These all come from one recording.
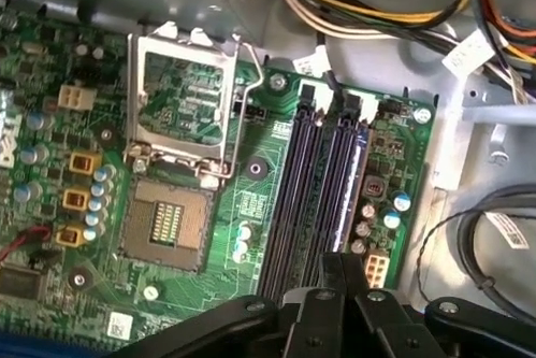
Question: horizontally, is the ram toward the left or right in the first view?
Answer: right

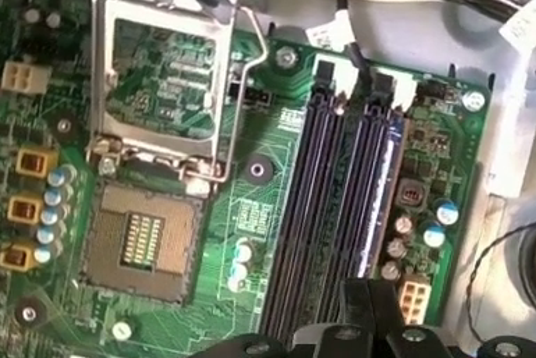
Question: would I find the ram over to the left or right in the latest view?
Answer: right

